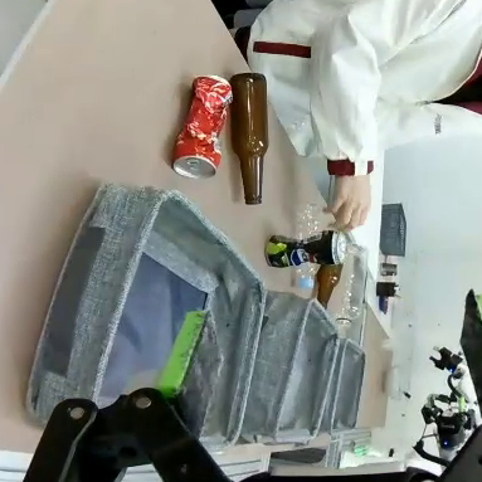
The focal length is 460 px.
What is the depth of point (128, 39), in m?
0.46
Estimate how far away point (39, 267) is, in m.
0.35
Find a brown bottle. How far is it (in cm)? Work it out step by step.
Position in the image: (249, 87)
Opposite edges: (247, 73), (252, 204)
Apparent size = sqrt((252 - 247)^2 + (204 - 73)^2) = 131 px
Actual size ≈ 19.3 cm
Depth = focal length * actual size / apparent size = 460 * 19.3 / 131 = 67.8 cm
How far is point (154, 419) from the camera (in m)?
0.09
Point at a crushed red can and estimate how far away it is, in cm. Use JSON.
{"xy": [196, 152], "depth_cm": 52.2}
